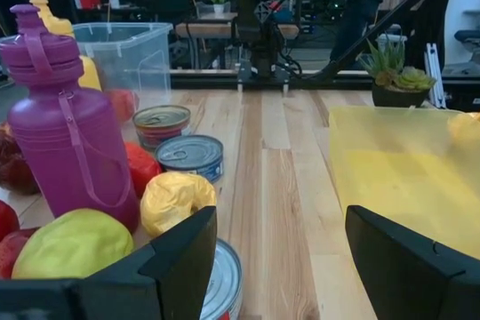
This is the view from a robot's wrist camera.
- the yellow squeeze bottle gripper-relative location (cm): left by 24, then up by 9, then forward by 26
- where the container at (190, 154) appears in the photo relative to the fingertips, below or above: above
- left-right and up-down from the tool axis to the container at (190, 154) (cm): left by 10, then down by 6
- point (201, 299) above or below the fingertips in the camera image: below
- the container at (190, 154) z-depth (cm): 36
